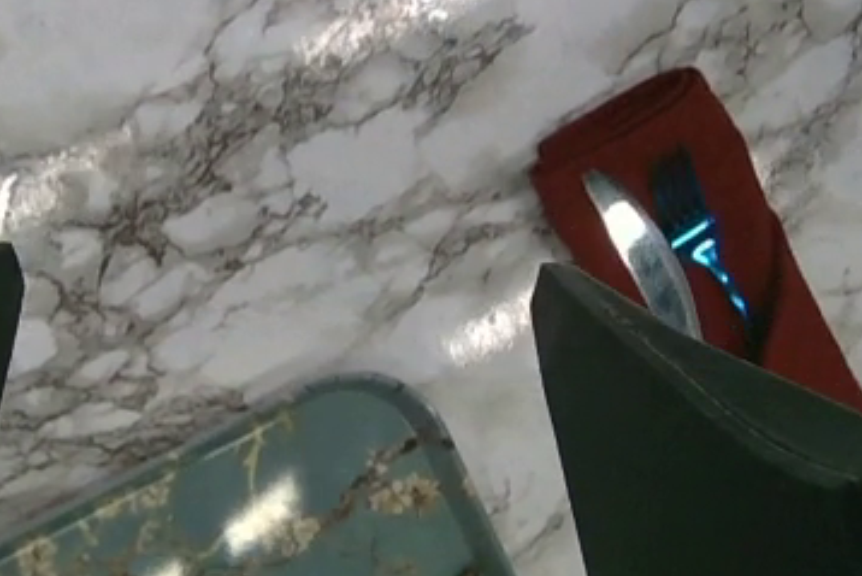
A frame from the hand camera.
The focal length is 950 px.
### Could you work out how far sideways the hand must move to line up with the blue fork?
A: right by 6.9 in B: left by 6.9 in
A: right by 6.9 in

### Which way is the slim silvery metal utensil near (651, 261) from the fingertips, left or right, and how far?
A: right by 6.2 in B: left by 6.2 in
A: right by 6.2 in

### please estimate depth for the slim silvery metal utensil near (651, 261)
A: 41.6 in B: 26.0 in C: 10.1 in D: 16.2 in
D: 16.2 in

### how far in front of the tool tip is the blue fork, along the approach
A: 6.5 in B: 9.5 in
A: 6.5 in

